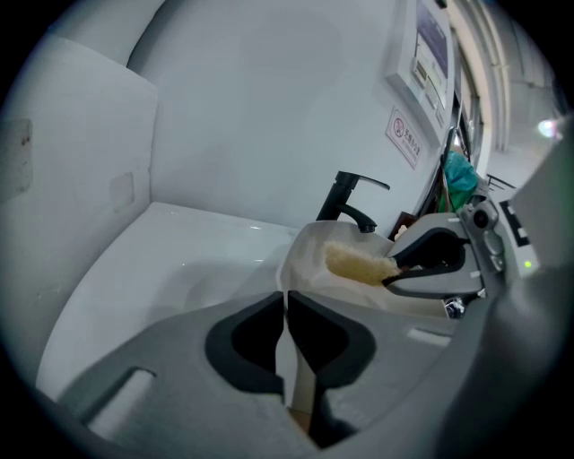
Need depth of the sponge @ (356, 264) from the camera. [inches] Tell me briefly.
Looks like 4.9 in.
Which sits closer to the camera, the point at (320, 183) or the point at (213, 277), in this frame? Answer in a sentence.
The closer one is the point at (213, 277).
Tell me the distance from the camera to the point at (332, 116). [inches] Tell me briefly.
Estimated at 10.2 in.
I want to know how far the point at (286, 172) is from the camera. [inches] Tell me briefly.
11.6 in or so.
